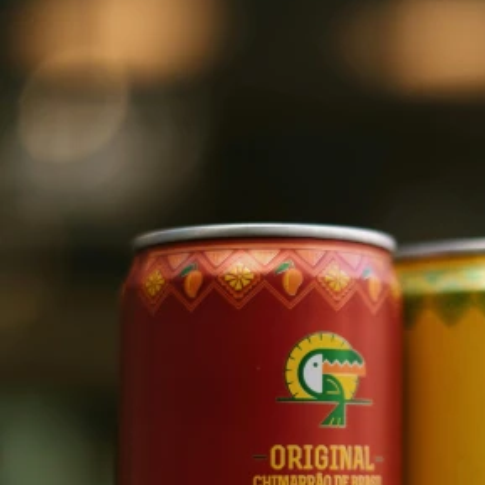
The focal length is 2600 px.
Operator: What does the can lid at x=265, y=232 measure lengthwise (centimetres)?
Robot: Around 5.2cm
